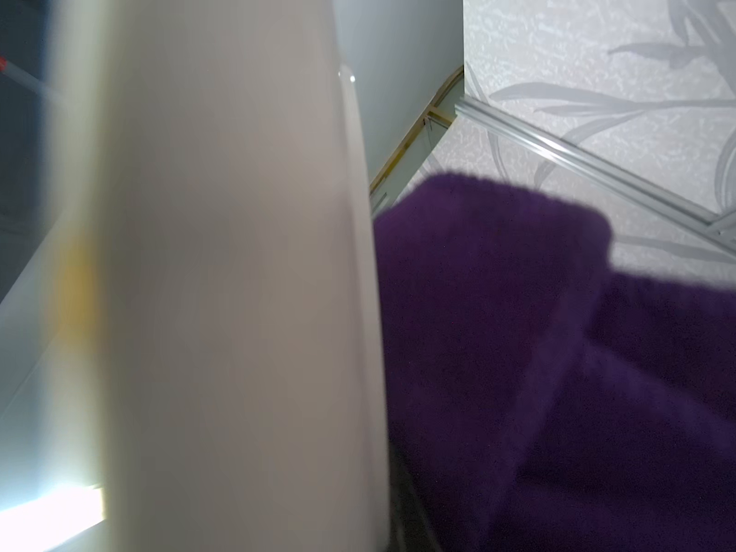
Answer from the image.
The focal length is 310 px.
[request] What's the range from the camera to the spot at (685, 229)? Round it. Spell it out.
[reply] fifty-eight centimetres
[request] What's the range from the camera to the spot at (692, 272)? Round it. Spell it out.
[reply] fifty-seven centimetres
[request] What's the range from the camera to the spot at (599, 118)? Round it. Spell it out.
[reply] fifty-six centimetres
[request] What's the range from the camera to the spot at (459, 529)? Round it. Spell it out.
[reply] seven centimetres
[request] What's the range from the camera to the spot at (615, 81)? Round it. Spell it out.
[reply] forty-nine centimetres
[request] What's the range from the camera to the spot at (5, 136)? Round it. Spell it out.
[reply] one hundred forty-nine centimetres
